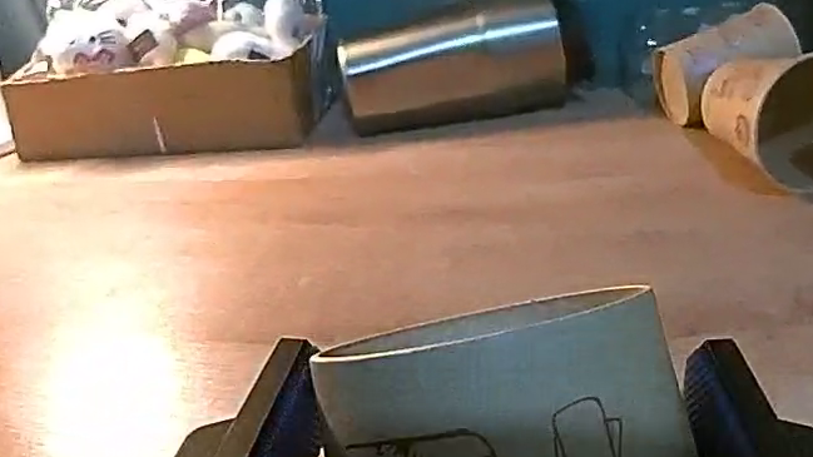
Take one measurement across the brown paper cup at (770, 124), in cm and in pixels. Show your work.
Real size ≈ 5.7 cm
Edge pixels: (764, 172), (779, 59)
Apparent size = sqrt((779 - 764)^2 + (172 - 59)^2) = 114 px
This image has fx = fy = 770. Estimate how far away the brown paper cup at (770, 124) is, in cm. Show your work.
Depth = focal length * real size / apparent size = 770 * 5.7 / 114 = 38.5 cm
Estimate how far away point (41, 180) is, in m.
0.494
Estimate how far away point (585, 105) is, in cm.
55.4
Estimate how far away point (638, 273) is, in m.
0.327
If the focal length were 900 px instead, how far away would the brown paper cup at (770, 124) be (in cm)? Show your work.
Depth = focal length * real size / apparent size = 900 * 5.7 / 114 = 45.0 cm
